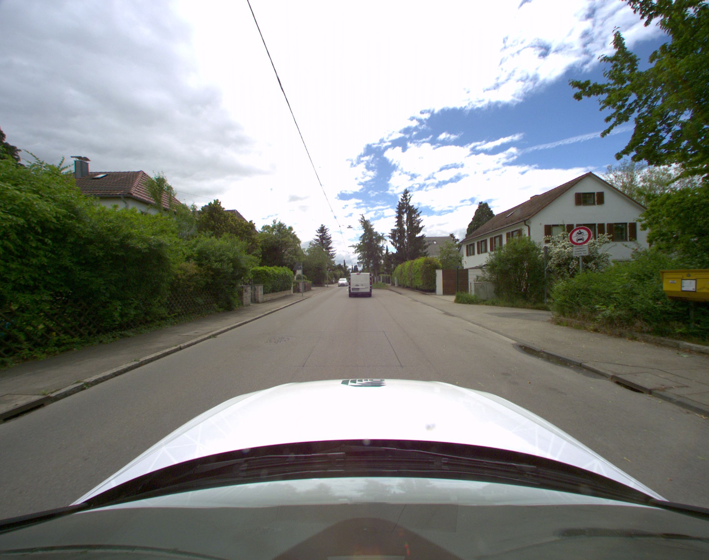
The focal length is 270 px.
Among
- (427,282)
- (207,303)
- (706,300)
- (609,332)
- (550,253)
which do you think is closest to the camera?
(706,300)

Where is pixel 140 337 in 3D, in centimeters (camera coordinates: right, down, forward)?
(-574, 154, 695)

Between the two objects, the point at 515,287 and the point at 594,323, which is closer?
the point at 594,323

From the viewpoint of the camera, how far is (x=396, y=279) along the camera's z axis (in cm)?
3757

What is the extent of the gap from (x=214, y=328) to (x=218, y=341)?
1709 mm

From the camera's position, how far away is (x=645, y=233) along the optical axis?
5.96 m

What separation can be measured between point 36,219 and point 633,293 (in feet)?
41.6

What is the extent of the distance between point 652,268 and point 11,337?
43.5 ft

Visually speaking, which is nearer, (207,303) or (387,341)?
(387,341)

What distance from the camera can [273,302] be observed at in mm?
17306

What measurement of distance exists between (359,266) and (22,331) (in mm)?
59500

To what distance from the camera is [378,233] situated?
127ft

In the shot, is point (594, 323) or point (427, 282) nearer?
point (594, 323)

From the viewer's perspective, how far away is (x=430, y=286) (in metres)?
21.8

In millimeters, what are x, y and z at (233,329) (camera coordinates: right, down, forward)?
(-4127, 1656, 8680)

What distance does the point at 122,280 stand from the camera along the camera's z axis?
23.6ft

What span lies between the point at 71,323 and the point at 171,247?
268 centimetres

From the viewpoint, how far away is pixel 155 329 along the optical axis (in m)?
8.00

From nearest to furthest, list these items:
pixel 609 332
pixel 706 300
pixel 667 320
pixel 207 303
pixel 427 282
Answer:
pixel 706 300 → pixel 667 320 → pixel 609 332 → pixel 207 303 → pixel 427 282

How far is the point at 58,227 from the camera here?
18.7 ft

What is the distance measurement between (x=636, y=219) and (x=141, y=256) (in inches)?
494

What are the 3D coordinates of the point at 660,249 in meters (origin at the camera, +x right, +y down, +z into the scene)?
(7.02, -0.67, 6.17)

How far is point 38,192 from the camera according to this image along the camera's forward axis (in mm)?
5799
